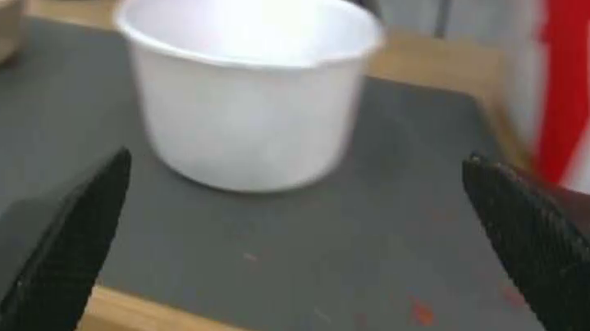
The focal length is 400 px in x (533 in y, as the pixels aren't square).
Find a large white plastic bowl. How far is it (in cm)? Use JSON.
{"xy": [249, 69], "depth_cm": 26.4}
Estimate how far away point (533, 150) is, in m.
0.34
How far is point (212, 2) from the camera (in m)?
0.46
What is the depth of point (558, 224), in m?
0.08
